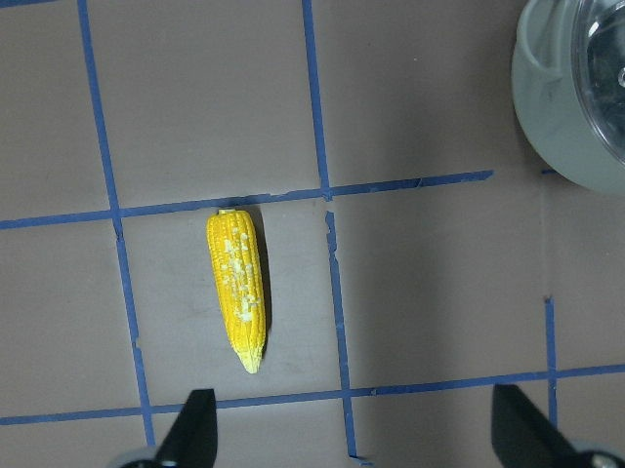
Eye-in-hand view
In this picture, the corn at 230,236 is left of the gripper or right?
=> left
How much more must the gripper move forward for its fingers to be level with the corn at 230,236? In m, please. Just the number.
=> 0.306
